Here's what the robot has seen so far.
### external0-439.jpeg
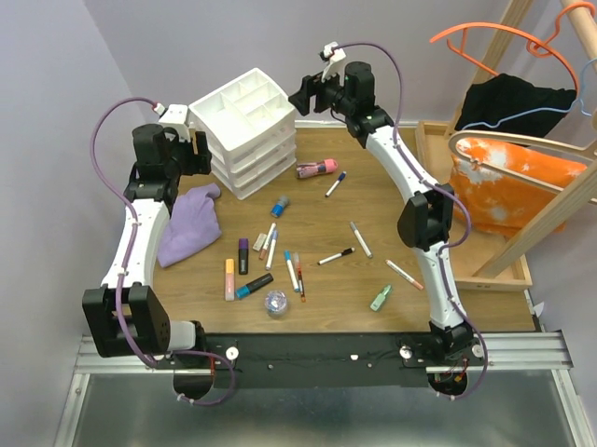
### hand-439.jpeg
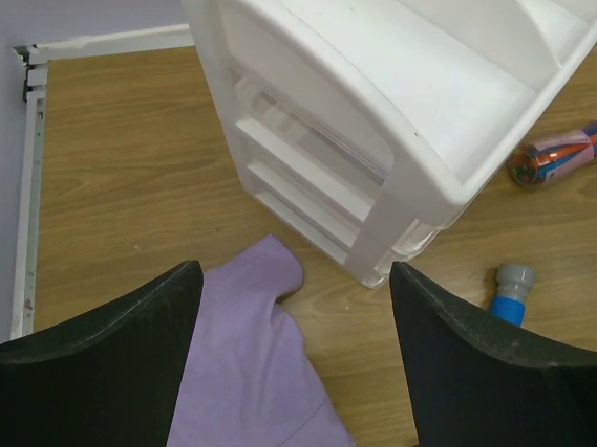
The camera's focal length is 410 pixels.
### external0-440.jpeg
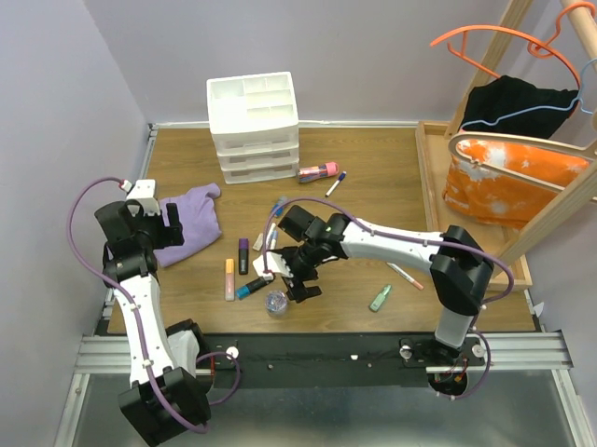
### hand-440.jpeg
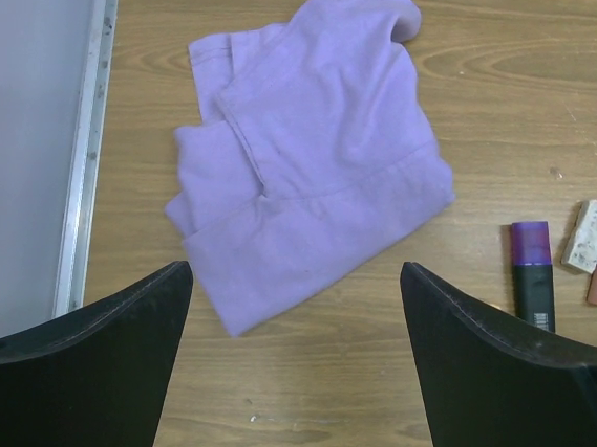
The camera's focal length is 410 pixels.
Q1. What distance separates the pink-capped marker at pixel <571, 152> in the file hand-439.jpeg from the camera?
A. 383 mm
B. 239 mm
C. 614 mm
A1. A.

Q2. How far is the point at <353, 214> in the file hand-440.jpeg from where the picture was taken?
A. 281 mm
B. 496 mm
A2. A.

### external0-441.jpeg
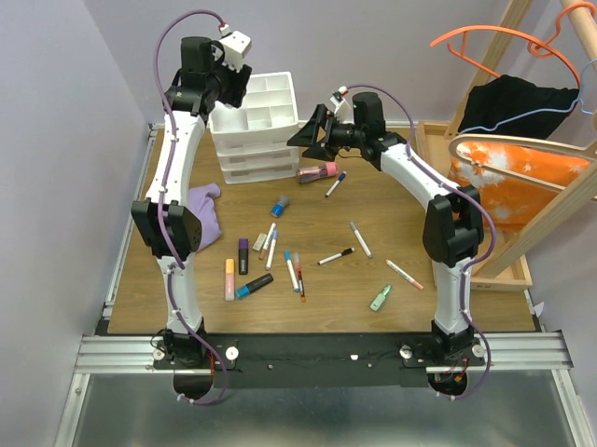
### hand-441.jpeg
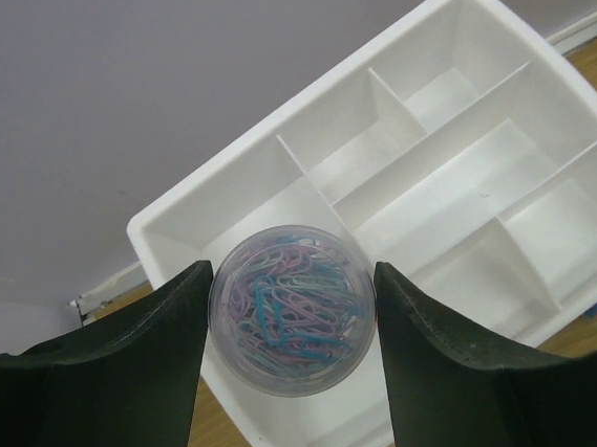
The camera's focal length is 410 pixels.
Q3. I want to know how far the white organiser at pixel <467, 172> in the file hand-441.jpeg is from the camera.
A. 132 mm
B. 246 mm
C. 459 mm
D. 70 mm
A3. B.

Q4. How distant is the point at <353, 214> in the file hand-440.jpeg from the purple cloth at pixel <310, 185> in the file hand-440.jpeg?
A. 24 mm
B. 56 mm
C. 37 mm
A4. C.

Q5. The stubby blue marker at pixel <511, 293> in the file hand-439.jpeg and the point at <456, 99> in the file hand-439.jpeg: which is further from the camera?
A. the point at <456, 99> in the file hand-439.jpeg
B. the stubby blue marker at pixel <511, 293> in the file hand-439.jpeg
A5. B.

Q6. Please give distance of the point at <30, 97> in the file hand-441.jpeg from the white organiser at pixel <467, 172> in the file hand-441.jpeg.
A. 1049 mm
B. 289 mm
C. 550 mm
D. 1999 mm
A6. B.

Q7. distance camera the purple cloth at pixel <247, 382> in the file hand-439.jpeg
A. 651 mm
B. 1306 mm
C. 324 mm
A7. C.

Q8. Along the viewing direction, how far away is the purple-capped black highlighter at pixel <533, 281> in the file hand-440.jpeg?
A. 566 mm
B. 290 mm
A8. B.

